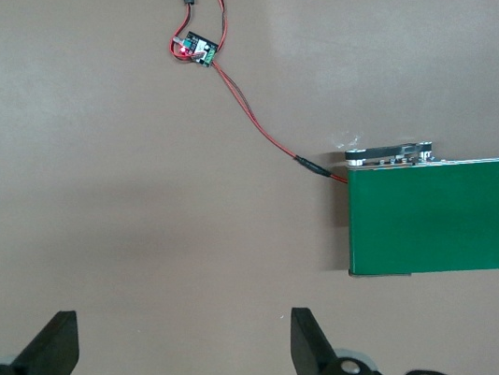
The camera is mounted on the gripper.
To be level with the small circuit board near (197, 45), the gripper must still advance 38.3 cm.
